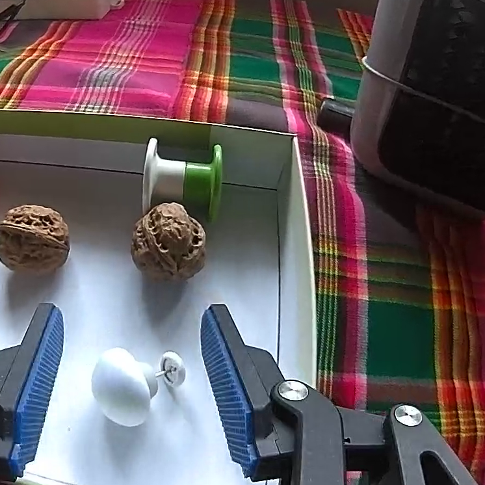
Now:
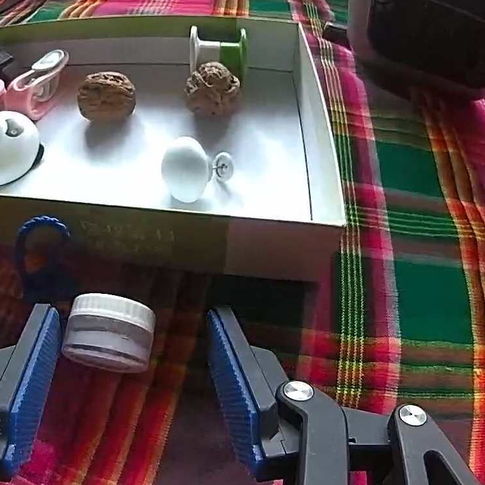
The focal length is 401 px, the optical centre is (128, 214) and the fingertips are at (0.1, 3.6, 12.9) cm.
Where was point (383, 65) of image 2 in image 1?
[391, 182]
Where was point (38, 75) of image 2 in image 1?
out of view
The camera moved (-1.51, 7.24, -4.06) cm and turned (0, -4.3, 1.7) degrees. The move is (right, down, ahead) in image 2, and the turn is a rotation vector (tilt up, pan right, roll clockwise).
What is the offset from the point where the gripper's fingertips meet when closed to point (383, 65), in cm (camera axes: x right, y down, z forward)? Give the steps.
In image 1: (391, 182)
Lens distortion: too large to triangulate
Estimated depth: about 20.3 cm
Right of the camera: about 16.2 cm
Down from the camera: about -9.4 cm
Offset = (right, down, depth) - fingertips = (16.2, -9.4, 20.3) - (0.1, 3.6, 12.9) = (16.1, -13.0, 7.4) cm
Between the fingers? no
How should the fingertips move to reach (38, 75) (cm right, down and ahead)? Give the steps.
In image 1: out of view, so can't triangulate
Estimated depth: about 21.9 cm
Right of the camera: about -5.2 cm
Down from the camera: about -8.1 cm
Offset = (right, down, depth) - fingertips = (-5.2, -8.1, 21.9) - (0.1, 3.6, 12.9) = (-5.3, -11.7, 9.0) cm
Between the fingers? no
